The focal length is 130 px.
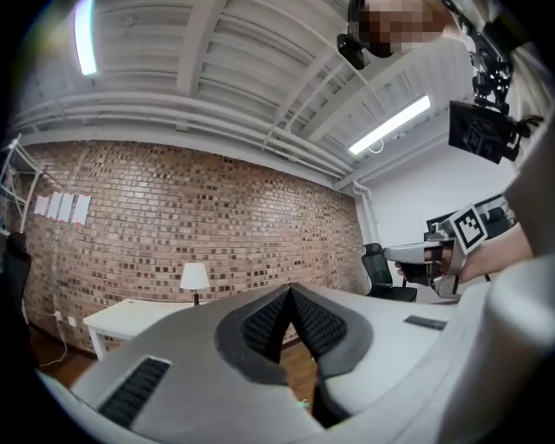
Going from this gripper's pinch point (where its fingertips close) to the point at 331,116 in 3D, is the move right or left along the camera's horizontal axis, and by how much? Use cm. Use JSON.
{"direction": "right", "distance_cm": 54.8}

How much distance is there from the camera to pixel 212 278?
3.325 feet

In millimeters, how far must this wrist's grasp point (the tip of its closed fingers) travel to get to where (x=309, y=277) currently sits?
1635

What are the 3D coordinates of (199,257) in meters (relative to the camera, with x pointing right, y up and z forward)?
(-0.740, -0.341, 1.006)

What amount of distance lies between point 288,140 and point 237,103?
874 mm

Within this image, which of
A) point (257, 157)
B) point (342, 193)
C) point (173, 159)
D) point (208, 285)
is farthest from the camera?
point (342, 193)

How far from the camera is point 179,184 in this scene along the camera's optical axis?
105.5 centimetres

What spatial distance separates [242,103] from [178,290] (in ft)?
6.752

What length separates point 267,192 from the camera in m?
1.588

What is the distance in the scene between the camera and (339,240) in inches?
82.09

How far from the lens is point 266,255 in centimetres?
135.6

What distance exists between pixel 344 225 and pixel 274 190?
1.492m

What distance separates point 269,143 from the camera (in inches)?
63.79

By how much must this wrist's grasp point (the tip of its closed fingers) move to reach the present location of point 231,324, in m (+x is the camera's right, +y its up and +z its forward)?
(-0.036, -0.005, -0.052)

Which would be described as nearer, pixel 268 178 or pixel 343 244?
pixel 268 178

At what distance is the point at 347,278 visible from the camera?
1949 mm

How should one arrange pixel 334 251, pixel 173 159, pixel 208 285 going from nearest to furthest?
pixel 208 285
pixel 173 159
pixel 334 251

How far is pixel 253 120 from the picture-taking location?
1148mm

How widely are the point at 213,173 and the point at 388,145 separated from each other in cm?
269.0

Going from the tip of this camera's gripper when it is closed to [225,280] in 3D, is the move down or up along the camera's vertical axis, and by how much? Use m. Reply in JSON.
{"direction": "down", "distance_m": 0.509}

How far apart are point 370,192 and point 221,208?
259.1cm

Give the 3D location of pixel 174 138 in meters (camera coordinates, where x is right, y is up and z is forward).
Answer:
(-1.232, 0.921, 1.083)

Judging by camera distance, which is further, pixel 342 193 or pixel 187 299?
pixel 342 193

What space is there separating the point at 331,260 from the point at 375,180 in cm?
188.8

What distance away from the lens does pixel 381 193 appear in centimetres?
218.6

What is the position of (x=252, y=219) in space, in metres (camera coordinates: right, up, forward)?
(-0.329, -0.006, 1.386)
